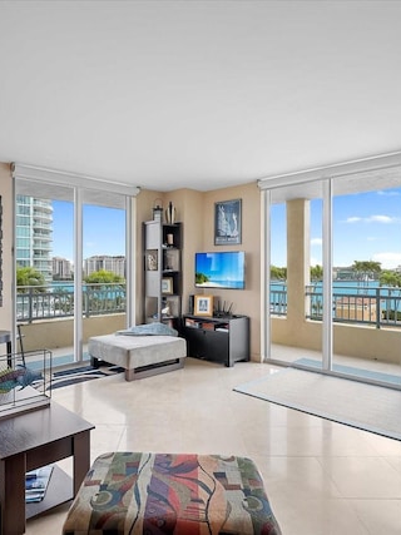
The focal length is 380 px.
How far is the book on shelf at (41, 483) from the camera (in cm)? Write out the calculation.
Opposite edges: (43, 466), (32, 503)
Physical size ≈ 22.7 cm
Size in pixels = √((43 − 32)² + (503 − 466)²) = 39 px
Distance from the camera = focal length × physical size ÷ size in pixels = 380 × 22.7 ÷ 39 = 221.2 cm
